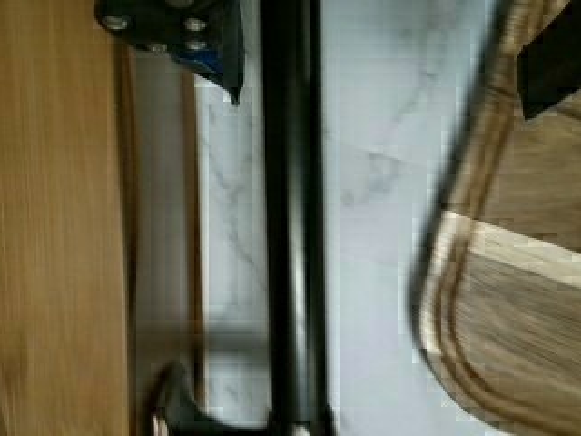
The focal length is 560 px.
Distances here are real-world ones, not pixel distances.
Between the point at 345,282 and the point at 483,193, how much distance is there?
76mm

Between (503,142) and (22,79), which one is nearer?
(22,79)

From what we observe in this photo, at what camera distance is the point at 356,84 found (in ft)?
0.877

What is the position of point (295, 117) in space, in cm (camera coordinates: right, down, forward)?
(0.2, -3.4, 19.1)

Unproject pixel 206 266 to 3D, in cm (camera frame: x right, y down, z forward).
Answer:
(-4.2, 2.4, 27.6)

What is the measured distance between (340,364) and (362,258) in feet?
0.177

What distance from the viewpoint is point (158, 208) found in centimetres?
19.1

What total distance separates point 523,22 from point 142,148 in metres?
0.180

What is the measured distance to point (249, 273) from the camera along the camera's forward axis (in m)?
0.276

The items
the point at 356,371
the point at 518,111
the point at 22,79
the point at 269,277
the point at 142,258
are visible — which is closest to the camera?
the point at 22,79

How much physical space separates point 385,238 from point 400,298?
3.0cm

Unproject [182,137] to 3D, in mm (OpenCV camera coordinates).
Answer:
(-46, -35, 238)

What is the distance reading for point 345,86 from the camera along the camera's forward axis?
0.877 feet

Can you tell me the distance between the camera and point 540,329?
0.262 meters

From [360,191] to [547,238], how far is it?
8.6cm

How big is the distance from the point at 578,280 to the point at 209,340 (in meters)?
0.175

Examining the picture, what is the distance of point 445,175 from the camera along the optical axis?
27.0cm

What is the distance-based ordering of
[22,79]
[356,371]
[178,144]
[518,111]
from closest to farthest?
1. [22,79]
2. [178,144]
3. [518,111]
4. [356,371]

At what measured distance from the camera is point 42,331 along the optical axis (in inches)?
5.88

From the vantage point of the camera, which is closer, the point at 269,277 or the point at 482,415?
the point at 269,277

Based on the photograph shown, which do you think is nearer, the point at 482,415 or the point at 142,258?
the point at 142,258

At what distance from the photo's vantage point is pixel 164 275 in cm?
19.6

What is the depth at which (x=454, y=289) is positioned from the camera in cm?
26.1
